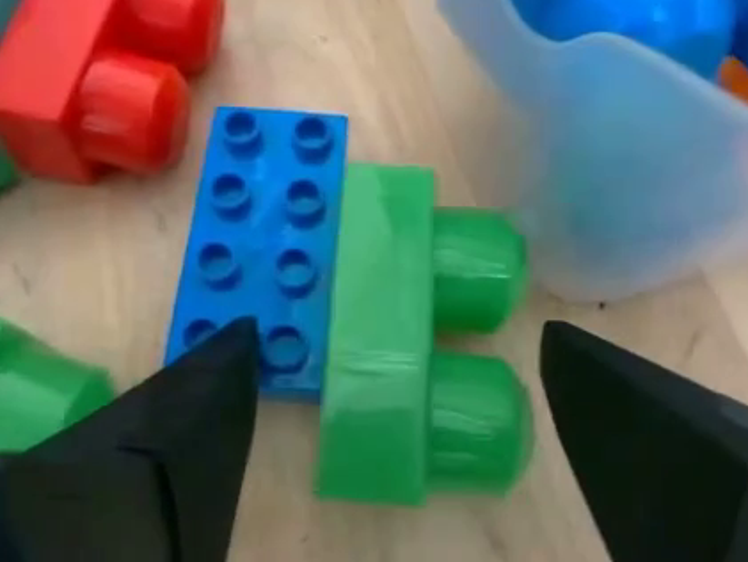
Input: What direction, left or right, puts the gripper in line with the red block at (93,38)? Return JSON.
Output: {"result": "left"}
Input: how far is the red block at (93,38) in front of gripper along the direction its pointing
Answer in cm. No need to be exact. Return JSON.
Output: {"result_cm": 4}
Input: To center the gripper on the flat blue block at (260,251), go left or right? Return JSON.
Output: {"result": "left"}
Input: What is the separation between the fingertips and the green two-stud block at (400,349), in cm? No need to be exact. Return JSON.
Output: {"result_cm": 1}
